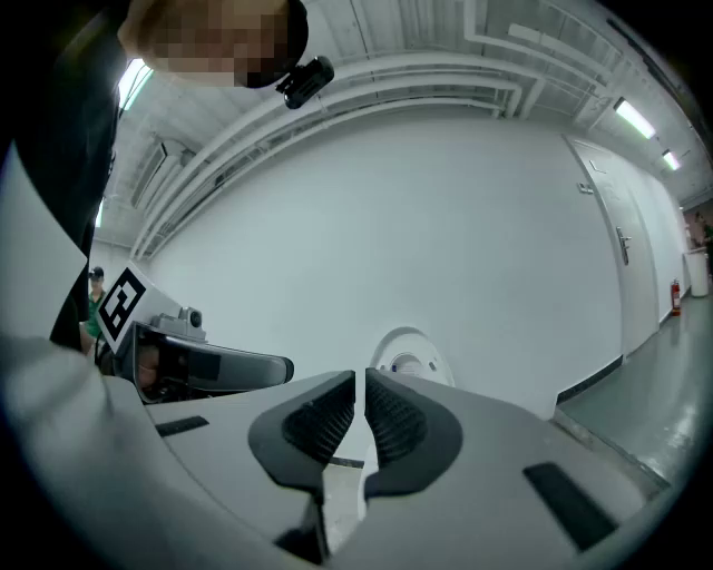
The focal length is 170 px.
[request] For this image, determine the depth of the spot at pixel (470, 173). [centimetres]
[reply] 83.8 centimetres
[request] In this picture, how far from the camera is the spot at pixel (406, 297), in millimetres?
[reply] 904 millimetres
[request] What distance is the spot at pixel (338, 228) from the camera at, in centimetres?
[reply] 106.7 centimetres
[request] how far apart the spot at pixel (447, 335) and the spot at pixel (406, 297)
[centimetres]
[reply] 30.3 centimetres
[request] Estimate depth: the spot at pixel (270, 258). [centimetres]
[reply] 122.2 centimetres
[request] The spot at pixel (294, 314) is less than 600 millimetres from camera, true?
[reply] nope
